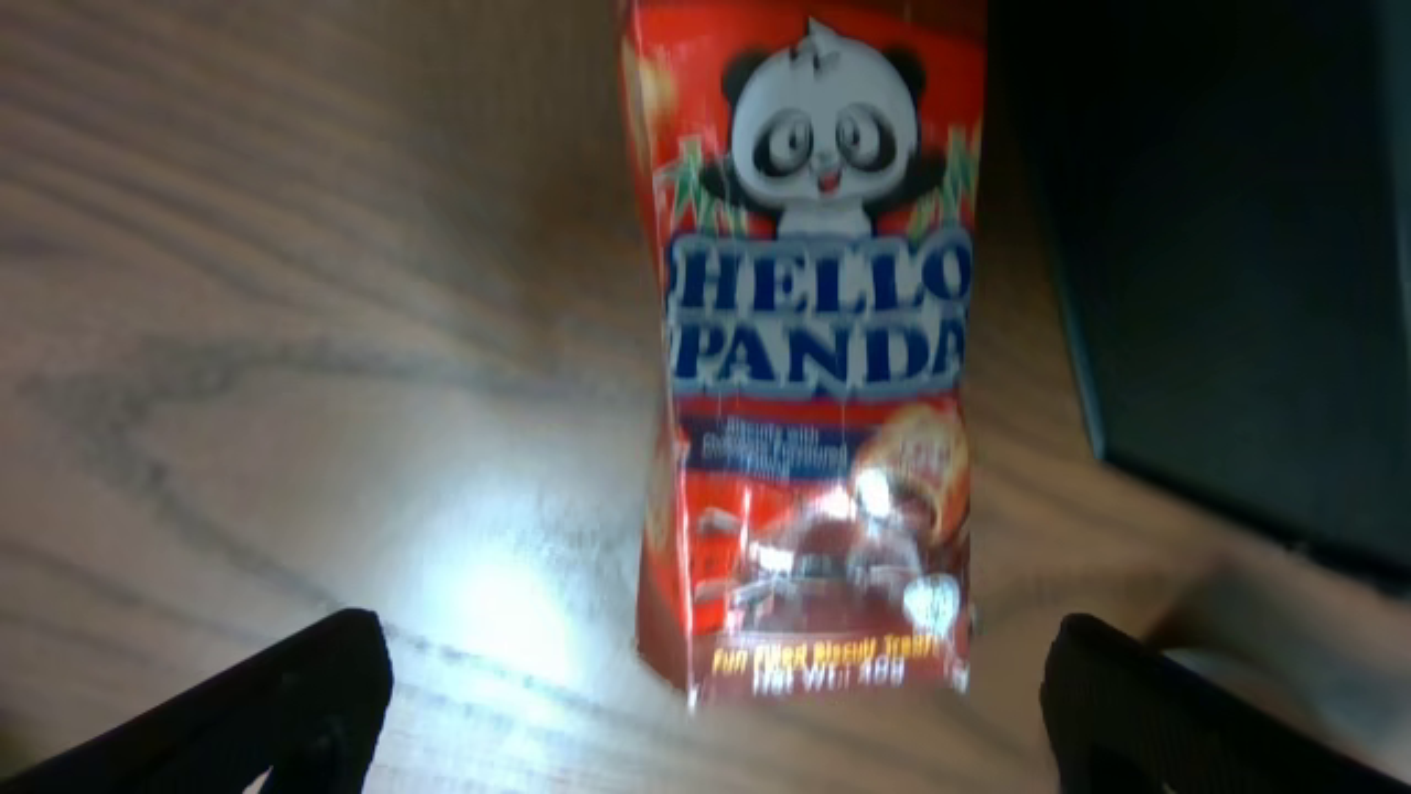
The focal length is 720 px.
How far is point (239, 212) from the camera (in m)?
0.15
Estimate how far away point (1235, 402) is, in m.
0.13
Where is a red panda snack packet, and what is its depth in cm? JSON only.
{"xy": [805, 102], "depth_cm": 10.9}
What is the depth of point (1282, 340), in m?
0.11
